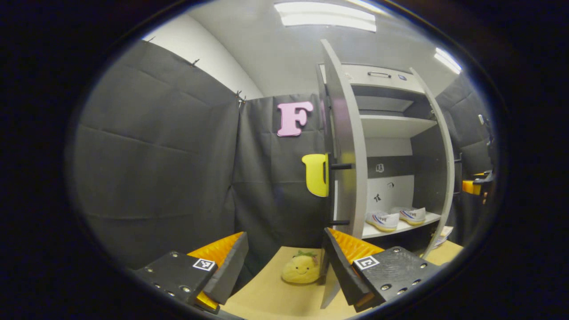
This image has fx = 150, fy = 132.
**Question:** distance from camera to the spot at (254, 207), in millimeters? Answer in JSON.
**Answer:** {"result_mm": 1103}

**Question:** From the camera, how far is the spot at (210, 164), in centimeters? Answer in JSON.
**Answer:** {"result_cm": 96.1}

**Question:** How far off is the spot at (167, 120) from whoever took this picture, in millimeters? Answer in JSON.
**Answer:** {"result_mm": 607}

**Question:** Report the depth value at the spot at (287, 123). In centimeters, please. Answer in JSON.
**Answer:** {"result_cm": 124.3}

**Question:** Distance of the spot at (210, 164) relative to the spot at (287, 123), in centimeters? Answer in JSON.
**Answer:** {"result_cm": 76.8}

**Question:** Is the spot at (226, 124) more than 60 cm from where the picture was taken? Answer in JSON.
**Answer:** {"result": true}

